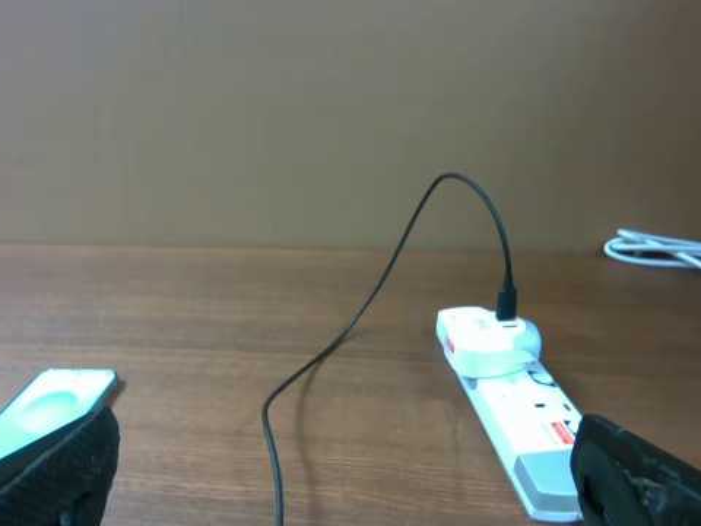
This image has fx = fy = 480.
<question>Depth-wise, which is further back, the point at [102, 216] or the point at [549, 371]?</question>
<answer>the point at [102, 216]</answer>
<question>Based on this photo, what's the distance between the point at [700, 113] and the point at [102, 216]? Use cm.</question>
<answer>77.3 centimeters</answer>
<question>Camera-to-point at [251, 246] range? Use cm.</question>
<answer>65.8 centimeters</answer>
<question>What is the depth value of the point at [657, 133]? Use cm.</question>
<answer>57.7 centimeters</answer>
<question>Less than 30 centimeters between the lens and the point at [66, 266]? (Y/N)</question>
<answer>N</answer>
<question>What depth does the camera see the point at [700, 113] at? Use cm.</question>
<answer>56.5 centimeters</answer>
